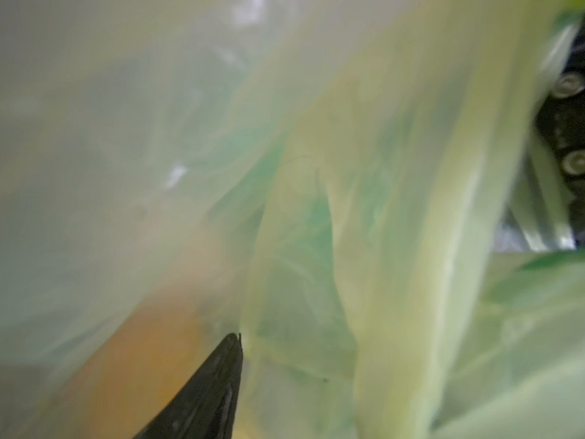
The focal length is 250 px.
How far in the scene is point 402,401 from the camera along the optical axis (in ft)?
0.27

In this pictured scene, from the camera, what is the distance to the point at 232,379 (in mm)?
89

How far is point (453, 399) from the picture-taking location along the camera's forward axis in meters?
0.14

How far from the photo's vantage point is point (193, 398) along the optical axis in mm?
68

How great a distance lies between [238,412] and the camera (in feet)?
0.48

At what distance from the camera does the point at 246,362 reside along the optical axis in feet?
0.52

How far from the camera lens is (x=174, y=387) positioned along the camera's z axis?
0.16 meters

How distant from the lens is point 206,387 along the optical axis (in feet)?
0.24
